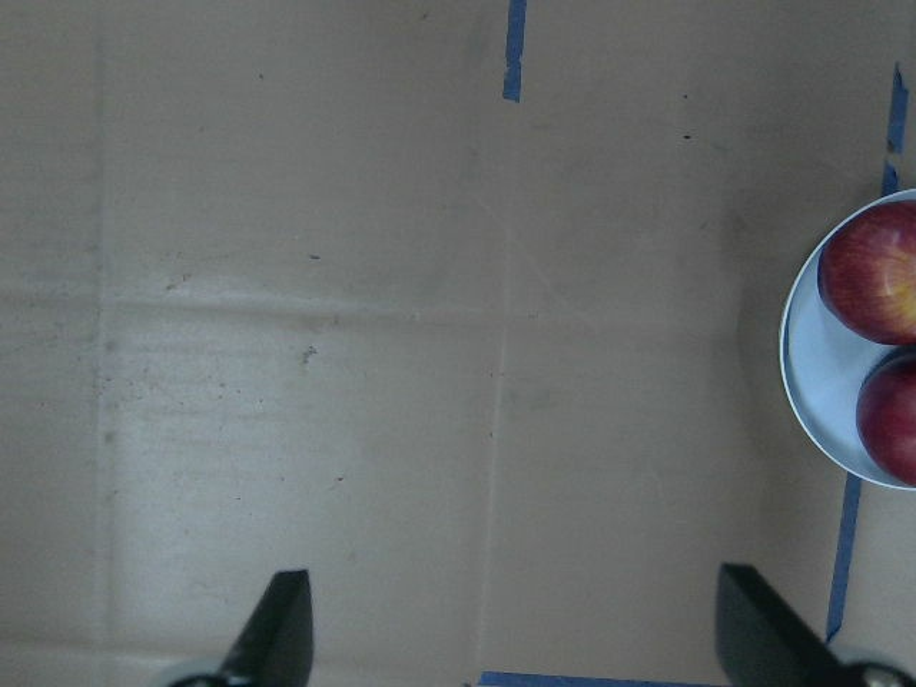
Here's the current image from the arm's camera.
If the camera were level and pointing due north, would the dark apple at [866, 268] be toward the west or east?
east
From the camera's view, if a tape measure were pulled out from the gripper to reach the dark apple, which way would it extend, left or right?
right
